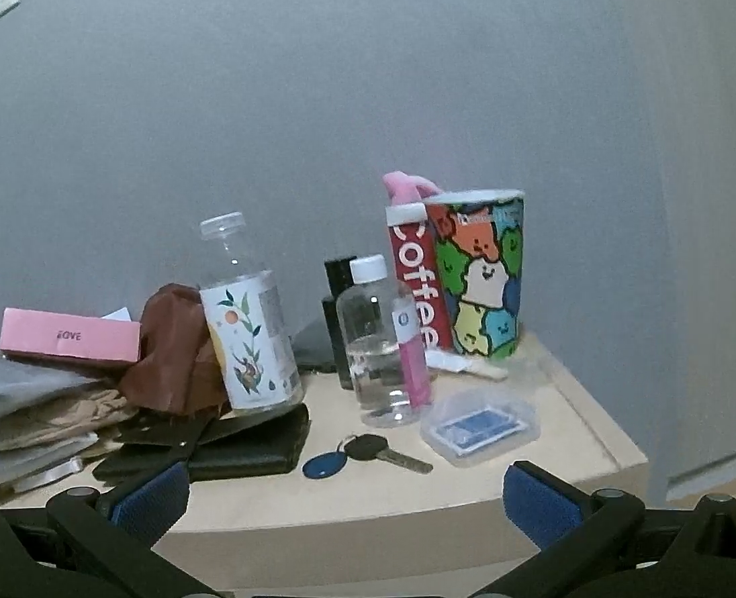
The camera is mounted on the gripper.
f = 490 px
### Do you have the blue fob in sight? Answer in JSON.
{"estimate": true}

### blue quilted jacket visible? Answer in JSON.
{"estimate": false}

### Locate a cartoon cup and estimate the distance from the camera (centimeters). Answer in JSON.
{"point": [478, 270], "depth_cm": 41.9}

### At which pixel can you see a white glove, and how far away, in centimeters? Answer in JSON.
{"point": null, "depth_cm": null}

